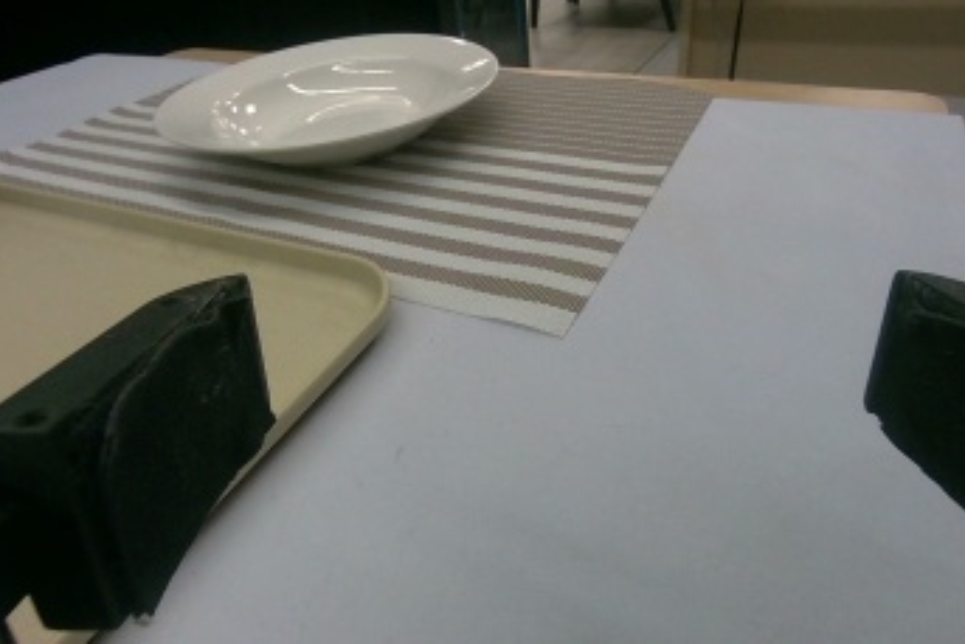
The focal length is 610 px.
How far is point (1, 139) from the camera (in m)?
0.455
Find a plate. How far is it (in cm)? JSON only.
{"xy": [327, 97], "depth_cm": 44.4}
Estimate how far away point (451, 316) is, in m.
0.248
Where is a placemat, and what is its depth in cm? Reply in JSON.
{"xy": [533, 198], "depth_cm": 32.1}
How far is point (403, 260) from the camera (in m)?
0.282
